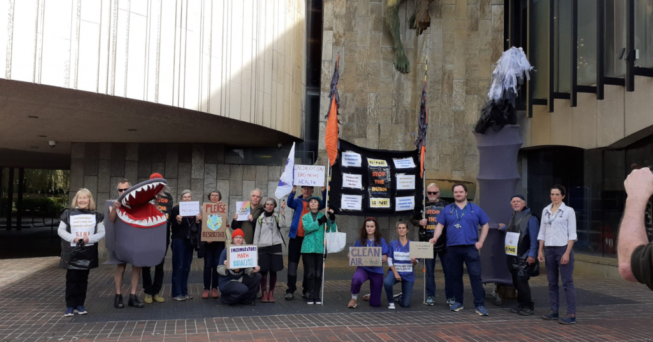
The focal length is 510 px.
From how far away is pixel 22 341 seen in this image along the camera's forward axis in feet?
18.7

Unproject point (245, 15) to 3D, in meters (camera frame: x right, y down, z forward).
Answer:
(-1.87, -3.57, 11.80)

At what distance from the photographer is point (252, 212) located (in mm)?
8383

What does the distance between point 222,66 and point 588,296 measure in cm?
847

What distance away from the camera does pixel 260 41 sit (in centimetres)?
1230

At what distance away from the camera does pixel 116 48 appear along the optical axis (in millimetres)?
9109

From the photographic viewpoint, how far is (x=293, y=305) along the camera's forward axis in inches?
311

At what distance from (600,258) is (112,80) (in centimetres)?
1120

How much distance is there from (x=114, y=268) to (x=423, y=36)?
10324 mm

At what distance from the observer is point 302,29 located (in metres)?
15.1

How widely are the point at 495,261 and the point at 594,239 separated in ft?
17.6

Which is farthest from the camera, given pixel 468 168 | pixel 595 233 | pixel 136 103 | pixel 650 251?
pixel 468 168

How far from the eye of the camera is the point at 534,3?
14.2m

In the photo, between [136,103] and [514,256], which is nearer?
[514,256]

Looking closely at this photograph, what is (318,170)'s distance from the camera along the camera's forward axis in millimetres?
8359

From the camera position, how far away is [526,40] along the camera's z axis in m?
14.4

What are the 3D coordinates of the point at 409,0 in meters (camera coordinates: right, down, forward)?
(2.43, -5.00, 15.10)

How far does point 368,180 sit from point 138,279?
4180mm

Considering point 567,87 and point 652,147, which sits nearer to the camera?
point 652,147

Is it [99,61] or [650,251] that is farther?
[99,61]

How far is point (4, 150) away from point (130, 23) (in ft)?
34.9

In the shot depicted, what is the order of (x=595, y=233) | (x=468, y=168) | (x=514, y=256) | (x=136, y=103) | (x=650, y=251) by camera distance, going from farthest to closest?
1. (x=468, y=168)
2. (x=595, y=233)
3. (x=136, y=103)
4. (x=514, y=256)
5. (x=650, y=251)

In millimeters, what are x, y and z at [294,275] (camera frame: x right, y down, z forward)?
(-511, 1687, 8312)
